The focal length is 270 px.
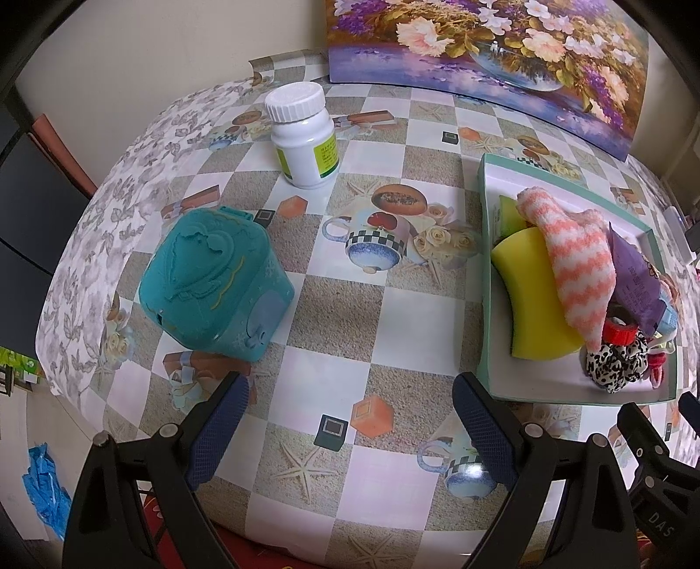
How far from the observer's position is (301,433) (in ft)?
0.58

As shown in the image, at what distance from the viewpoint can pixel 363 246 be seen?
0.22 m

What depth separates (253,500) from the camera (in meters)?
0.16

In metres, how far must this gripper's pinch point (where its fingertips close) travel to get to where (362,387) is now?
0.06

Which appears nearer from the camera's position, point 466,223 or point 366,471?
point 366,471

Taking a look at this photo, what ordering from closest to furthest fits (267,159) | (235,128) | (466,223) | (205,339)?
1. (205,339)
2. (466,223)
3. (267,159)
4. (235,128)

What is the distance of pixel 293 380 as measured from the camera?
0.19 metres

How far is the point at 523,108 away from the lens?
0.931 ft

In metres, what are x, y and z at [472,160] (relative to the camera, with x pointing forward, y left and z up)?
(0.253, -0.141, 0.159)

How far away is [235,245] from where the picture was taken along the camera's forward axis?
13.4 cm

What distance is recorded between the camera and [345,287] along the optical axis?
0.21m

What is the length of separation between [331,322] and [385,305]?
0.04 metres

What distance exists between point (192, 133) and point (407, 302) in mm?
455

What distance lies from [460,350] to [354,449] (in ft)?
0.35

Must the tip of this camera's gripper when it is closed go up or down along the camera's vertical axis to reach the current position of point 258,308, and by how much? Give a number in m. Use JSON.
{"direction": "up", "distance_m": 0.030}

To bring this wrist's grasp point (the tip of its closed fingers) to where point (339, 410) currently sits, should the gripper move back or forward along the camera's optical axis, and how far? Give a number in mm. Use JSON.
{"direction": "forward", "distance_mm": 49}

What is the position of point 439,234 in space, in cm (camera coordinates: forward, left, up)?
(22.2, -7.9, 5.8)

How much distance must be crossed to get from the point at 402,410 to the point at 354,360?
51 mm

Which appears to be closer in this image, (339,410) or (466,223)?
(339,410)

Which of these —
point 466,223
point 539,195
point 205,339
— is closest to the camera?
point 205,339

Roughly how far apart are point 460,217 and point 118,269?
1.332 ft

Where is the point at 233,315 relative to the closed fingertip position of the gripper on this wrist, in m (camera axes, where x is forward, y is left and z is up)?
(0.000, 0.060, 0.027)

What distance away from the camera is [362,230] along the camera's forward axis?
0.23m

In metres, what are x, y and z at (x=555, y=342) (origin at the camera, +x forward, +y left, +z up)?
(0.145, -0.145, -0.029)

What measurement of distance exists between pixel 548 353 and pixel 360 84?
0.45m

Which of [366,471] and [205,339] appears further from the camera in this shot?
[366,471]

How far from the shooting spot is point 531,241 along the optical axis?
0.508 ft
